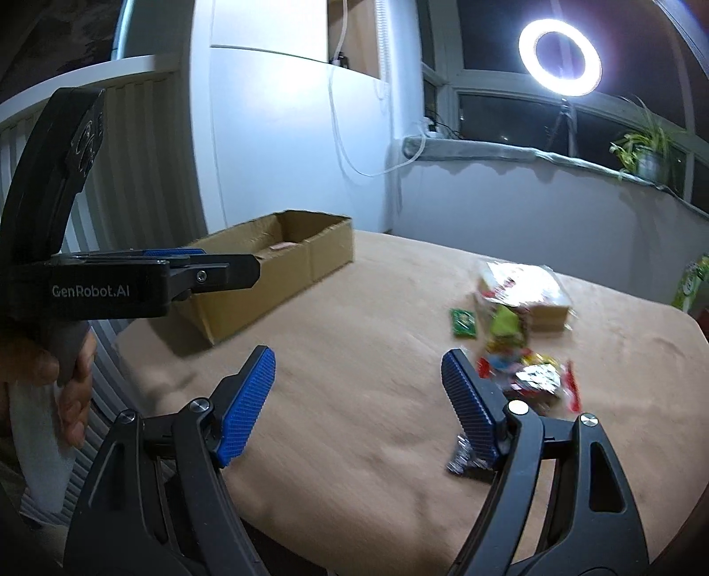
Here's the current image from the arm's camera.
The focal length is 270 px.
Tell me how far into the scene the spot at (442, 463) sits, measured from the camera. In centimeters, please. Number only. 13.8
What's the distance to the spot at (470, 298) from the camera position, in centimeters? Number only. 31.0
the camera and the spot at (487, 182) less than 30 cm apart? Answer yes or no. no
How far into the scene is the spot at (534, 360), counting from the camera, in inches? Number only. 8.1
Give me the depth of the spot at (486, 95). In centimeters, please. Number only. 114.9
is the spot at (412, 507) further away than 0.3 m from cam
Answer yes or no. no
